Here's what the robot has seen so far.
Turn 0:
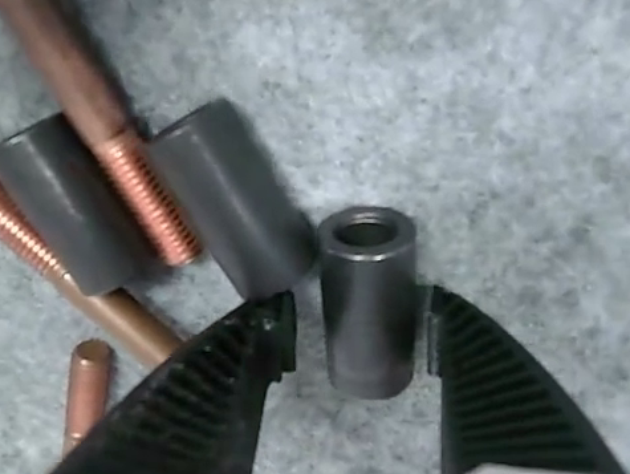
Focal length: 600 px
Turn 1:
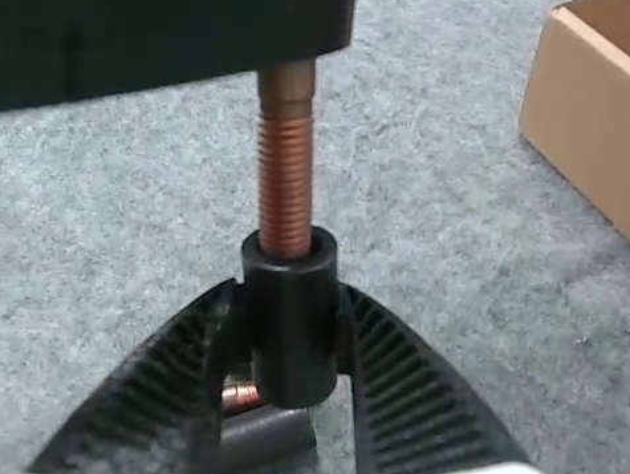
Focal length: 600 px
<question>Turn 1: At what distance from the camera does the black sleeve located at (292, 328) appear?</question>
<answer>12.3 centimeters</answer>
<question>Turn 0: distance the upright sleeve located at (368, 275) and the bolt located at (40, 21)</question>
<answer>7.2 centimeters</answer>
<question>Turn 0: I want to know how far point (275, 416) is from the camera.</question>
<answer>15.1 centimeters</answer>
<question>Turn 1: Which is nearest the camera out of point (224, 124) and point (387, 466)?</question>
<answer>point (387, 466)</answer>
